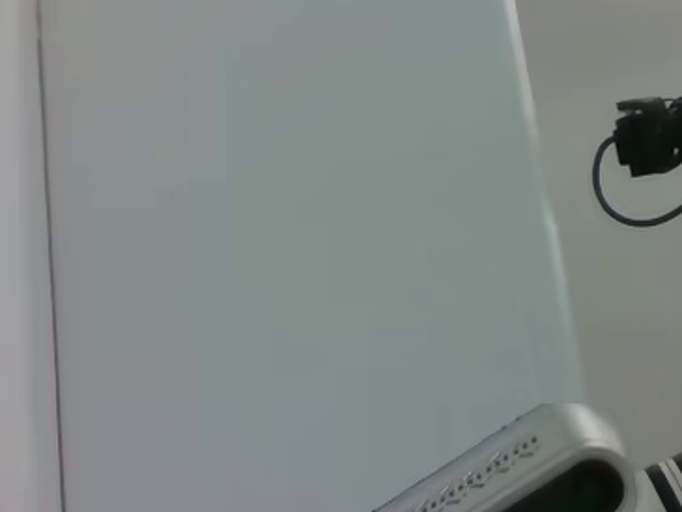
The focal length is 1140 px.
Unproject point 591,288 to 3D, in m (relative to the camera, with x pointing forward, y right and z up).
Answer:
(1.758, 0.389, -0.051)

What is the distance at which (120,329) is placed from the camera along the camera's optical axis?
34.08 inches

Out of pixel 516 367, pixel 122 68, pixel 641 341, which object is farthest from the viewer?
pixel 641 341

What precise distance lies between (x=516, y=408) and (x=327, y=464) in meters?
0.136

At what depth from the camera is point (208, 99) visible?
0.891 m

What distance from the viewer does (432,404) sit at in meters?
0.774

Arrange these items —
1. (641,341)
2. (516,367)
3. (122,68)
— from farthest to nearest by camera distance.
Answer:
(641,341) → (122,68) → (516,367)

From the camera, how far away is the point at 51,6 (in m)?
0.963

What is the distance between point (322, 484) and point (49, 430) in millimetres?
212

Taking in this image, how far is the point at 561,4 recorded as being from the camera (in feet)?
6.369

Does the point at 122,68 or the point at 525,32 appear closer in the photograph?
the point at 122,68

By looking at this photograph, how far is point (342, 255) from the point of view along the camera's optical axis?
2.694 ft

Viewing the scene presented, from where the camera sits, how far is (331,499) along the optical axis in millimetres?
779

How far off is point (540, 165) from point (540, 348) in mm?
133

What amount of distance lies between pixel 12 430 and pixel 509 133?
0.403m

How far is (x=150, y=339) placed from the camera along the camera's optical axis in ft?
2.805

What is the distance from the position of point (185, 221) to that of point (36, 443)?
194mm

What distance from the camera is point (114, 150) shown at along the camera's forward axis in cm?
90.8

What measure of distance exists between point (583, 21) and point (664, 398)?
660mm

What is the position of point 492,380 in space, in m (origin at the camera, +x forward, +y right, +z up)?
(0.765, 0.102, -0.084)

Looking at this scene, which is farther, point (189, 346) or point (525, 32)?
point (525, 32)

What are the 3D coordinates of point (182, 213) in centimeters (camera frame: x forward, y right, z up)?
(87.3, -12.1, 3.2)
